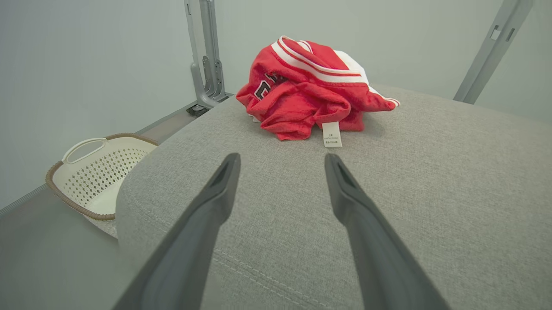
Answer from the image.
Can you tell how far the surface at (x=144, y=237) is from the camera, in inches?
Depth: 8.2 inches.

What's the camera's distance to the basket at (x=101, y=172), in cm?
That's 57.5 centimetres.

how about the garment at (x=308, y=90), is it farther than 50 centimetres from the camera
Nope.

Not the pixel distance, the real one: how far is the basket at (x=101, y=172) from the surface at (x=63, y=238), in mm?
Around 186 millimetres.

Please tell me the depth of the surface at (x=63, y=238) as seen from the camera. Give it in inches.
17.8 inches or so.

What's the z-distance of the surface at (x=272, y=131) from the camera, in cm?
That's 27.9 centimetres.

